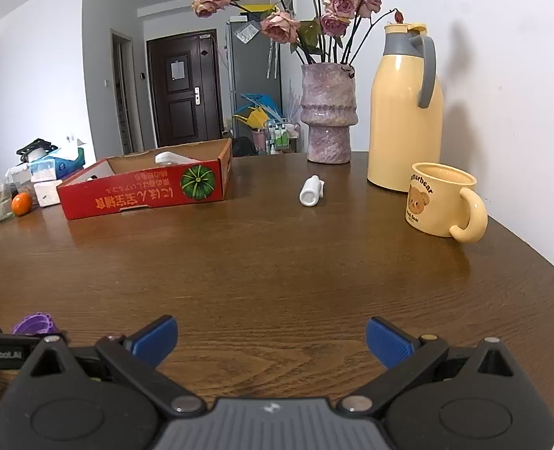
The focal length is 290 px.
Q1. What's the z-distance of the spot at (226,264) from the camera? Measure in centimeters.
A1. 31.0 cm

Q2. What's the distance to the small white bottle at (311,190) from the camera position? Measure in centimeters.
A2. 43.3 cm

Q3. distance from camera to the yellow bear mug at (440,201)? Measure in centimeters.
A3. 32.5 cm

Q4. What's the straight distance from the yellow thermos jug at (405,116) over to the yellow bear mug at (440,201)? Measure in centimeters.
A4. 19.1 cm

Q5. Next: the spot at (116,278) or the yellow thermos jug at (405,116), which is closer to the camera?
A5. The spot at (116,278)

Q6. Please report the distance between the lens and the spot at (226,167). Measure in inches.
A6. 20.8 in

